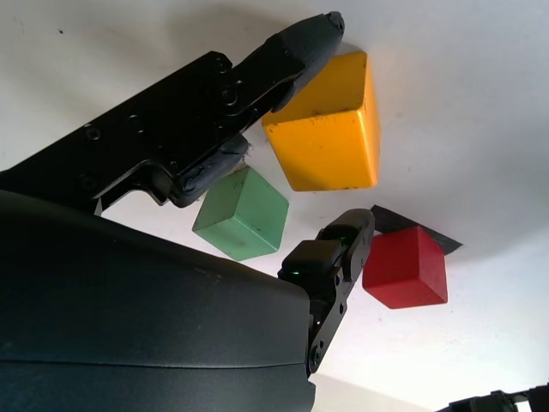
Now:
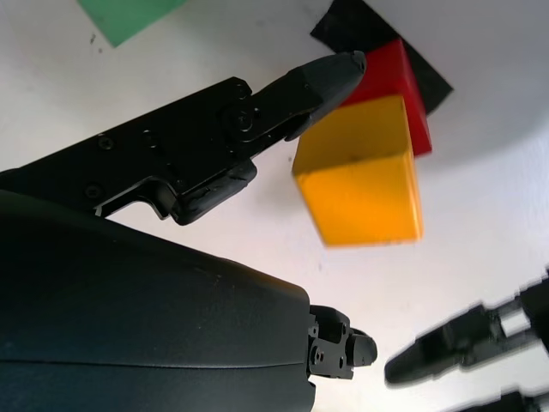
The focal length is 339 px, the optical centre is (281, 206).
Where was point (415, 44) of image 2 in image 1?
[424, 226]
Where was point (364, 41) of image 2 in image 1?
[387, 226]
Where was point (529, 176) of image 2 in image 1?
[531, 282]
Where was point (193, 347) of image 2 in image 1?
on the gripper
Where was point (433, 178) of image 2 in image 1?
[454, 282]
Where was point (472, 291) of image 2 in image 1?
[505, 338]
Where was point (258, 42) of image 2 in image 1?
[314, 226]
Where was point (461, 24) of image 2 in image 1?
[455, 218]
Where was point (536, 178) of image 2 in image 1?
[537, 283]
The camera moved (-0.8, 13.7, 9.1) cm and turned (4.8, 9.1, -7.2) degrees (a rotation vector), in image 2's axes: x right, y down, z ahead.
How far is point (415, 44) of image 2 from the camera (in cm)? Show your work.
Match in image 1: (424, 226)
Lens distortion: small
Without the rotation = (424, 226) rotated by (-4.8, -9.1, 7.2) degrees = (360, 267)
Shift in y = 267 − 44 = 223 px
Pixels from centre = 267 − 206 = 61 px
Depth = (focal length × move down − pixels from centre × move ahead) ÷ shift = (339 × 13.7 − 61 × 9.1) ÷ 223 = (4644.3 − 555.1) ÷ 223 = 4089.2 ÷ 223 = 18.3 cm
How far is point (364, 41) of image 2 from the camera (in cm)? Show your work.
Match in image 1: (387, 226)
Lens distortion: small
Without the rotation = (387, 226) rotated by (-4.8, -9.1, 7.2) degrees = (326, 263)
Shift in y = 263 − 41 = 222 px
Pixels from centre = 263 − 206 = 57 px
Depth = (focal length × move down − pixels from centre × move ahead) ÷ shift = (339 × 13.7 − 57 × 9.1) ÷ 222 = (4644.3 − 518.7) ÷ 222 = 4125.6 ÷ 222 = 18.6 cm
